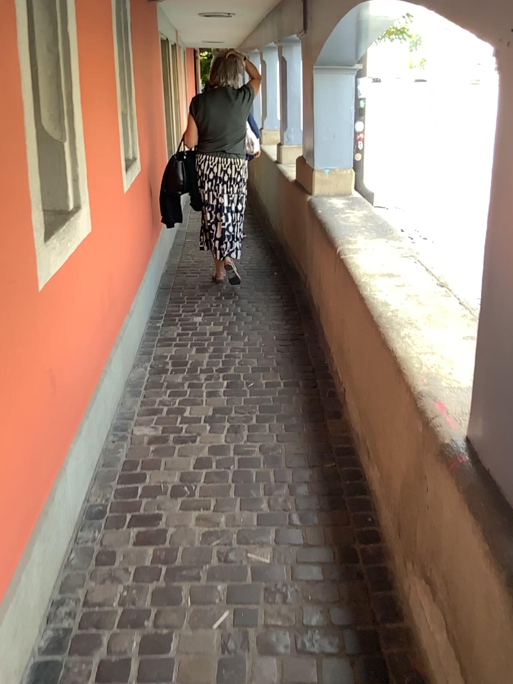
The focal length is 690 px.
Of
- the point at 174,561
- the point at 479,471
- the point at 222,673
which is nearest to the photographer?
the point at 479,471

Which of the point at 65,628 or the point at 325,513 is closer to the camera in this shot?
the point at 65,628

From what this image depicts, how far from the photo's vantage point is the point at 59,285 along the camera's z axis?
2297 millimetres

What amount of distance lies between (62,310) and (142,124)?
2.72 m

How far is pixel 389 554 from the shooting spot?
2210mm

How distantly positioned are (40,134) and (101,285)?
1074 millimetres

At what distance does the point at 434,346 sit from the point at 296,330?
2.08 meters

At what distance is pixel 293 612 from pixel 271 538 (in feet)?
1.19

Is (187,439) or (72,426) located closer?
(72,426)

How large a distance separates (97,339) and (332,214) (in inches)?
75.2

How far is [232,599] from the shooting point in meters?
2.06

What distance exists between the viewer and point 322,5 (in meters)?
3.60

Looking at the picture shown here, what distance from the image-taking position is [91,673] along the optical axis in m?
1.80

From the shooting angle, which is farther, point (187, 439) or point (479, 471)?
point (187, 439)

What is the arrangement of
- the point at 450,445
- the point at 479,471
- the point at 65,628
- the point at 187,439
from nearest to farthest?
the point at 479,471 → the point at 450,445 → the point at 65,628 → the point at 187,439

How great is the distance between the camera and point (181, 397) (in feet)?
11.1

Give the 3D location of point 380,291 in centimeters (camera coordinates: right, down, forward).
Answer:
(49, -20, 272)

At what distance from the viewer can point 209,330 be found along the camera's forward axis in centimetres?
425

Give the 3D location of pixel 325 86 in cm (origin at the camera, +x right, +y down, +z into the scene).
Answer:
(49, -181, 480)

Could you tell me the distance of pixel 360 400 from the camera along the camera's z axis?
2.56 metres

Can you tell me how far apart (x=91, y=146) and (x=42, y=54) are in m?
0.79

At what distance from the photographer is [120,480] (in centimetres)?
267

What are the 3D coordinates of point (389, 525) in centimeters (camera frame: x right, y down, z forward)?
(44, 61, 228)
